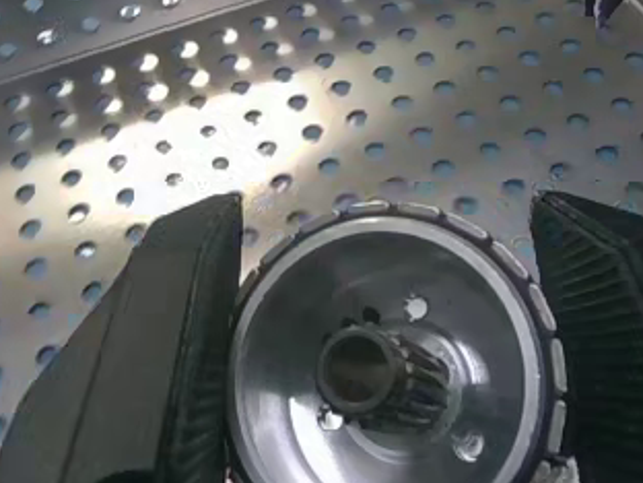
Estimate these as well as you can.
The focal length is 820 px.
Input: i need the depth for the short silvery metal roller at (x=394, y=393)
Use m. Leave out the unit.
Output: 0.084
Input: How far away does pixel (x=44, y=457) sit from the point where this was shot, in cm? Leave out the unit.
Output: 6.5
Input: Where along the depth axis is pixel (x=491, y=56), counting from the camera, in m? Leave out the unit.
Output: 0.253
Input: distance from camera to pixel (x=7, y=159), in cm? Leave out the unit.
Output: 24.9
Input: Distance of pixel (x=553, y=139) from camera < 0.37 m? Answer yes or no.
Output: yes
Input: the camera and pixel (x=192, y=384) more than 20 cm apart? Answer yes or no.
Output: no
